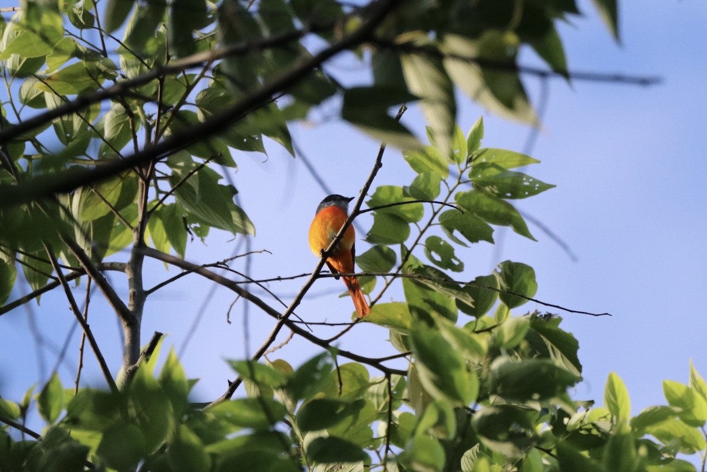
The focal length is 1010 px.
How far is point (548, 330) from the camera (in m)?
1.50
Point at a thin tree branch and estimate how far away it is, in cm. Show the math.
Position in the image: (515, 66)
Edge pixels: (370, 41), (657, 84)
Size in the image = √((657 - 370)² + (84 - 41)²) = 290 px
True size ≈ 27.8 cm
Depth = focal length × true size / size in the image = 1010 × 27.8 / 290 = 96.8 cm
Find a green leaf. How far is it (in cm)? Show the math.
Position in the image: (432, 95)
Edge pixels: (417, 53), (451, 156)
Size in the image = √((451 - 417)² + (156 - 53)²) = 108 px
True size ≈ 11.1 cm
Depth = focal length × true size / size in the image = 1010 × 11.1 / 108 = 103.8 cm
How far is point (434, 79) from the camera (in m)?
1.03
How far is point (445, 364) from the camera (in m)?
1.13
